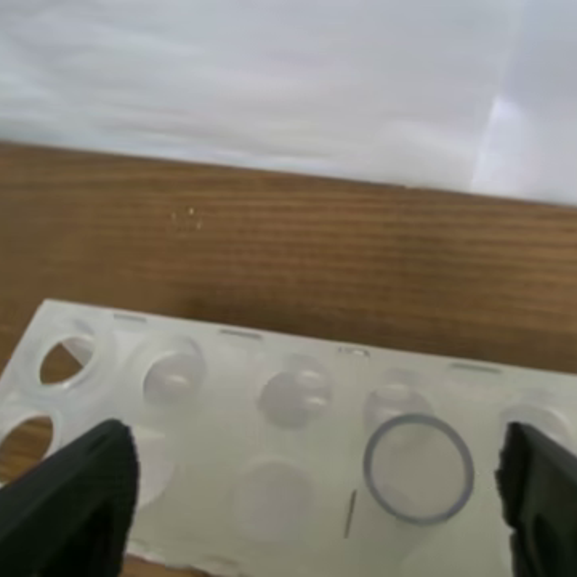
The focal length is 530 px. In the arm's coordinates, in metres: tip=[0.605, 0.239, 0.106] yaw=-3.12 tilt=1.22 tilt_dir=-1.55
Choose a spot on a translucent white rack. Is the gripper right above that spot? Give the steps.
Translucent white rack: pixel (286, 433)
Going straight down, the gripper lands at: (329, 489)
Error right in the picture: about -0.011 m
Error up in the picture: about 0.012 m
Picture right, in the arm's axes = (cos(yaw), sin(yaw)) = (cos(-3.12), sin(-3.12)) = (-1.000, -0.022)
Picture up, in the arm's axes = (-sin(yaw), cos(yaw)) = (0.022, -1.000)
Move = error right * picture right + error up * picture up = -0.011 * (-1.000, -0.022) + 0.012 * (0.022, -1.000) = (0.011, -0.012) m
New position = tip + move = (0.605, 0.239) + (0.011, -0.012) = (0.616, 0.227) m
Distance to move = sqrt(0.011^2 + (-0.012)^2) = 0.016 m
Lined up (within 0.02 m)? 0.016 < 0.02, so yes
